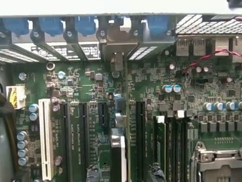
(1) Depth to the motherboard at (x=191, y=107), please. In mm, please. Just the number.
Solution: 262
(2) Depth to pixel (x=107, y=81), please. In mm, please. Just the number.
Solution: 256
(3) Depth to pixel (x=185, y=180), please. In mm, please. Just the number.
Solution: 260
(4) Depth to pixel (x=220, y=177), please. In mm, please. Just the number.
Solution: 264
